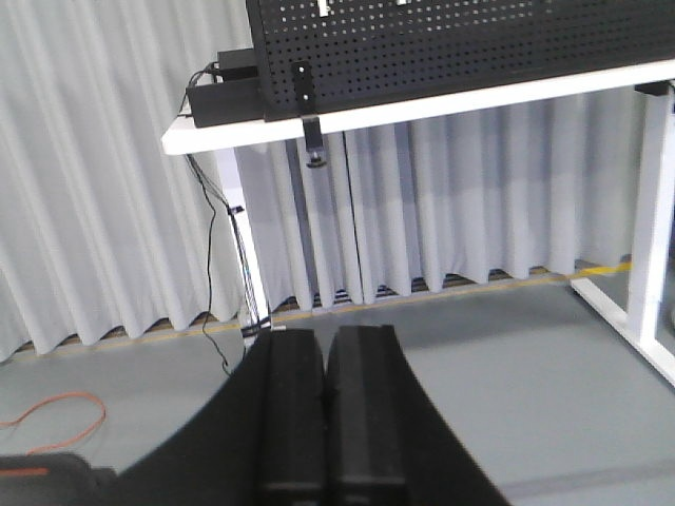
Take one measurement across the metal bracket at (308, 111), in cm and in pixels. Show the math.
True size: about 17.8 cm
Endpoints: (300, 62), (317, 166)
Apparent size = sqrt((317 - 300)^2 + (166 - 62)^2) = 105 px
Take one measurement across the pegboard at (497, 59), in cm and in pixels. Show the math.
True size: about 70.8 cm
Endpoints: (257, 59), (658, 59)
Apparent size = 658 - 257 = 401 px
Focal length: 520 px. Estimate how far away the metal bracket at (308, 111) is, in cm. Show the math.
Depth = focal length * true size / apparent size = 520 * 17.8 / 105 = 88.2 cm
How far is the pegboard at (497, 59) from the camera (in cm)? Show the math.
Depth = focal length * true size / apparent size = 520 * 70.8 / 401 = 91.8 cm
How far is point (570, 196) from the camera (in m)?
1.747
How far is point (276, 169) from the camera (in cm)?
164.2
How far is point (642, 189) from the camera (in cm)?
134.2
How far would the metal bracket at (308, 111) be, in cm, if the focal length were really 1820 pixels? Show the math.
Depth = focal length * true size / apparent size = 1820 * 17.8 / 105 = 308.5 cm
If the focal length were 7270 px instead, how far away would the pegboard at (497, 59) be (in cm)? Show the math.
Depth = focal length * true size / apparent size = 7270 * 70.8 / 401 = 1283.6 cm
